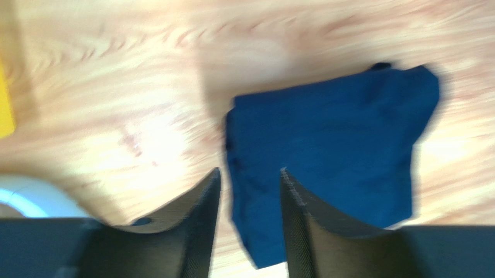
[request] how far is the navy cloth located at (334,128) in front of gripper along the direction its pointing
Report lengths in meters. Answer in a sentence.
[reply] Along where the gripper points, the separation between its tips and the navy cloth located at (334,128) is 0.108 meters.
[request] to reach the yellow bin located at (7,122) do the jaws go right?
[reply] no
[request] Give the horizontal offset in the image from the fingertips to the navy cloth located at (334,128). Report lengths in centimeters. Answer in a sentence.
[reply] The arm's lateral step to align the jaws with the navy cloth located at (334,128) is 9.2 centimeters right.
